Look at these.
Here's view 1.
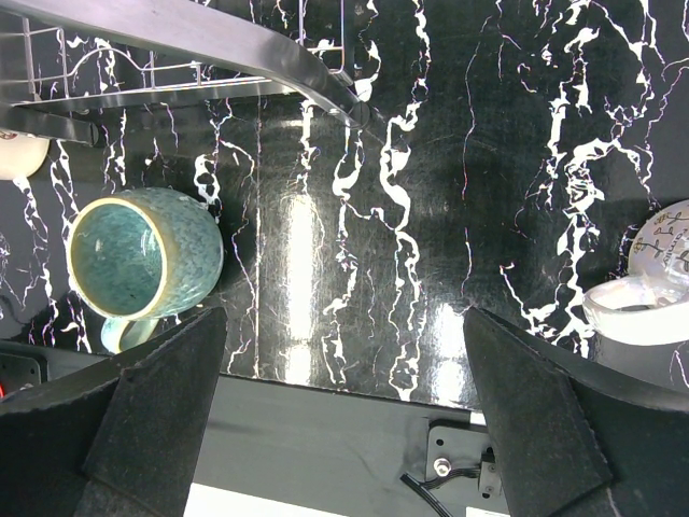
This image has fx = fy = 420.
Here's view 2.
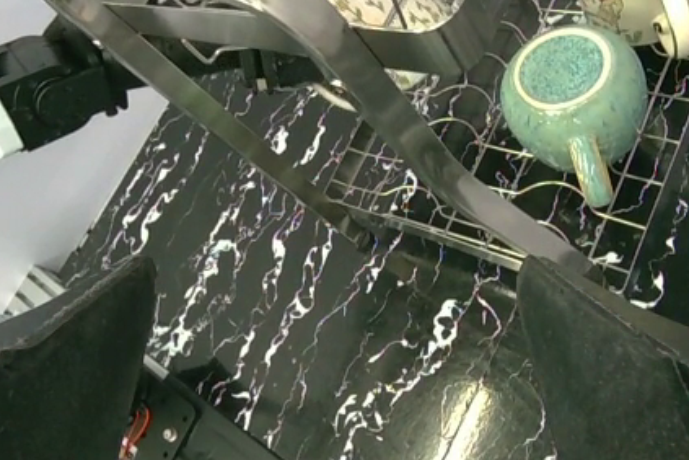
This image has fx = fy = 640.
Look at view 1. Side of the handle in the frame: left.
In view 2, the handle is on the right.
